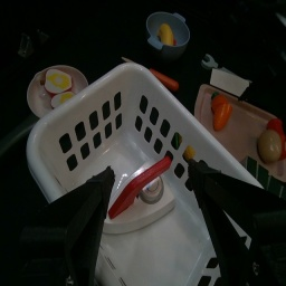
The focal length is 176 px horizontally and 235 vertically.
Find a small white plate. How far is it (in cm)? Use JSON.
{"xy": [136, 210], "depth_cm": 27.0}
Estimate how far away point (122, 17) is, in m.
0.537
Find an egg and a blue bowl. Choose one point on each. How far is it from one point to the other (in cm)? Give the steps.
Egg: pixel (56, 85), depth ~ 36.2 cm
Blue bowl: pixel (180, 31), depth ~ 49.3 cm
Offset across the image ~ 32.2 cm
Depth offset = 49.3 - 36.2 = 13.1 cm
Straight-line distance = sqrt(offset across the image**2 + depth offset**2) = sqrt(32.2**2 + 13.1**2) = 34.8 cm
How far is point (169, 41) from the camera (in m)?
0.459
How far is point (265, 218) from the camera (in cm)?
7.2
